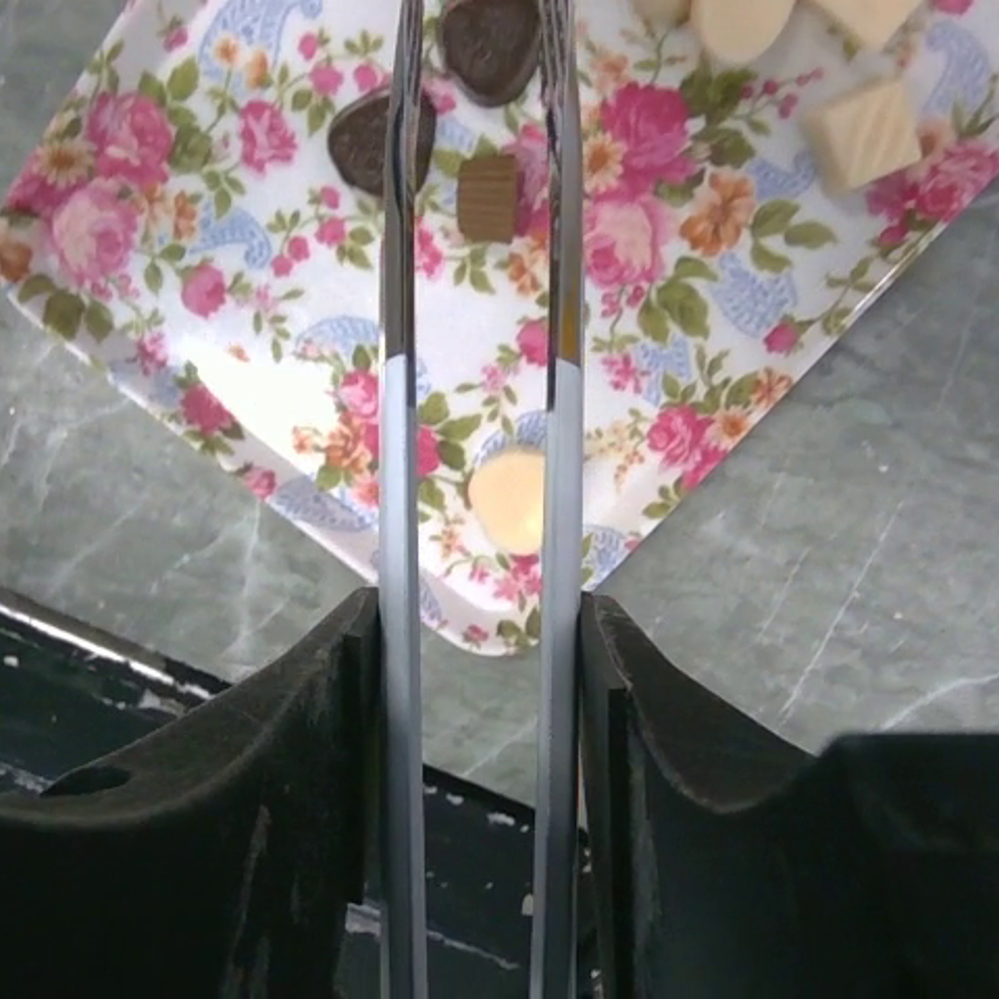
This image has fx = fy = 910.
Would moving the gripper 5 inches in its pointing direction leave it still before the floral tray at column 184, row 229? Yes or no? Yes.
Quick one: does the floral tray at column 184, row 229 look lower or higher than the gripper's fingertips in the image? Higher.
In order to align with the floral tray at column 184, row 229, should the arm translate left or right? left
